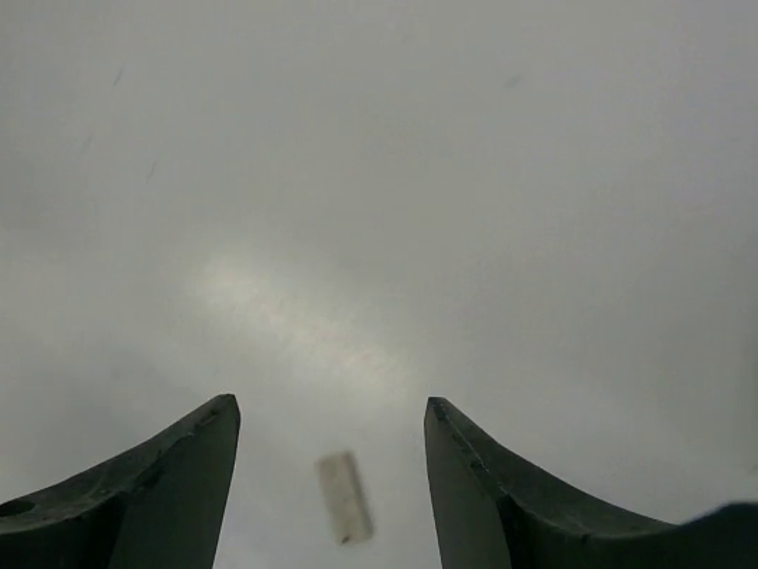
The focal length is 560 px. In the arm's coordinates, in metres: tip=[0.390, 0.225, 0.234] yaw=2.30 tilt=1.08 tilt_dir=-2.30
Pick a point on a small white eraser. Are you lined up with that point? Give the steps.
Small white eraser: pixel (340, 482)
Where the gripper would land if it went straight down: (412, 431)
Error right in the picture ≈ -0.046 m
Error up in the picture ≈ -0.032 m
Picture right, in the arm's axes = (cos(yaw), sin(yaw)) = (cos(2.30), sin(2.30)) = (-0.666, 0.746)
Picture up, in the arm's axes = (-sin(yaw), cos(yaw)) = (-0.746, -0.666)
Move = error right * picture right + error up * picture up = -0.046 * (-0.666, 0.746) + (-0.032) * (-0.746, -0.666) = (0.055, -0.013) m
New position = tip + move = (0.390, 0.225) + (0.055, -0.013) = (0.445, 0.212) m
Length of the move = sqrt(0.055^2 + (-0.013)^2) = 0.057 m
Lined up (within 0.02 m)? 0.057 >= 0.02, so no
